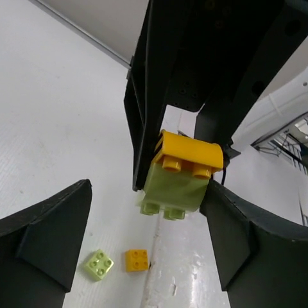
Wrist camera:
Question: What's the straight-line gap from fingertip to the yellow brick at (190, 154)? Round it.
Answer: Roughly 0.04m.

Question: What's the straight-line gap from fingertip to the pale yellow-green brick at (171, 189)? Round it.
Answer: Roughly 0.02m.

